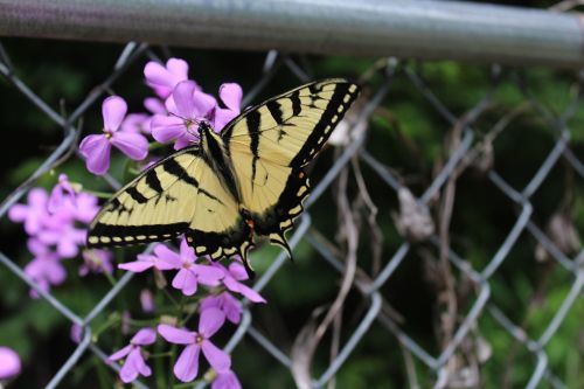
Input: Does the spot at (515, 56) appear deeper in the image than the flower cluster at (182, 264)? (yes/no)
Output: Yes
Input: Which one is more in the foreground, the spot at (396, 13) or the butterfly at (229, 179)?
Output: The butterfly at (229, 179) is in front.
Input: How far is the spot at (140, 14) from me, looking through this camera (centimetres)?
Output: Estimated at 37.6 cm.
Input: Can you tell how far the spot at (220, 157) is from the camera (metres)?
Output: The camera is 0.358 m from the spot at (220, 157).
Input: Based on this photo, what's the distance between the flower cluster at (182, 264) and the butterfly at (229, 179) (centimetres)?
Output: I'd say 2.9 cm.
